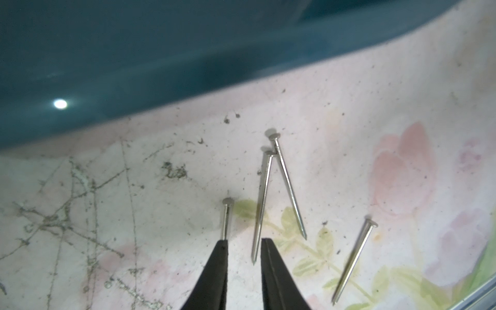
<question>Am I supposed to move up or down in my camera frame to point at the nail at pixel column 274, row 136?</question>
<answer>up</answer>
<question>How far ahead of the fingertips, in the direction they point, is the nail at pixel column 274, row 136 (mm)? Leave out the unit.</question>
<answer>29</answer>
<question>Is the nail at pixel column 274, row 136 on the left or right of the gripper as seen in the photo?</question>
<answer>right</answer>
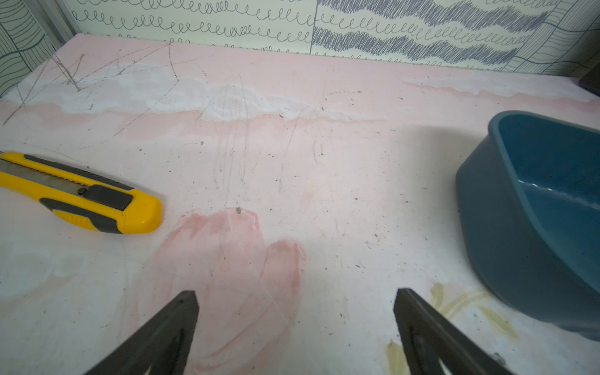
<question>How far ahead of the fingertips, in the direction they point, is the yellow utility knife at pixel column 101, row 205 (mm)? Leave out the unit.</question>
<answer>65</answer>
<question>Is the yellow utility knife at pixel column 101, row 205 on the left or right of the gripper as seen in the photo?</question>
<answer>left</answer>
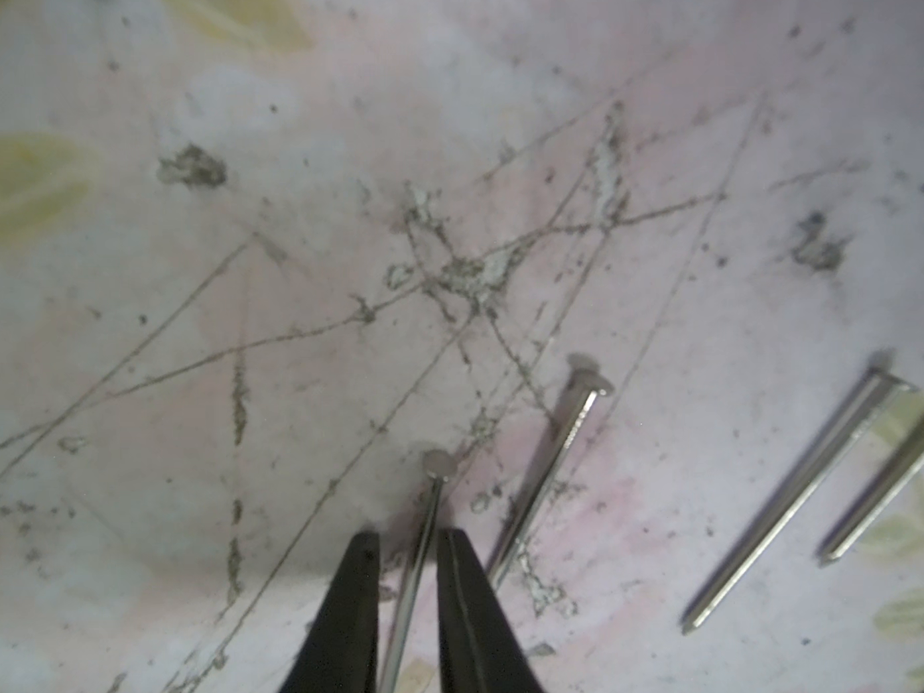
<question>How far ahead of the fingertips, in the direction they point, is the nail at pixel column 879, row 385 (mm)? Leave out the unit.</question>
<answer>15</answer>
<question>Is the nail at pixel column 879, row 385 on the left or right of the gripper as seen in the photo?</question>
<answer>right</answer>
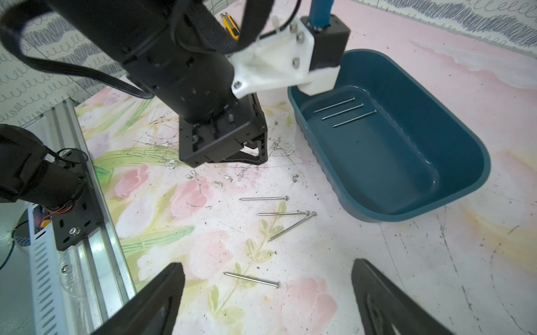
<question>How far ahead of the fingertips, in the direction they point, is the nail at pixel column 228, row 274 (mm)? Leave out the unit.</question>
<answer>100</answer>
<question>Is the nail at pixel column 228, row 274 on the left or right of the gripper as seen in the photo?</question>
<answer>left</answer>
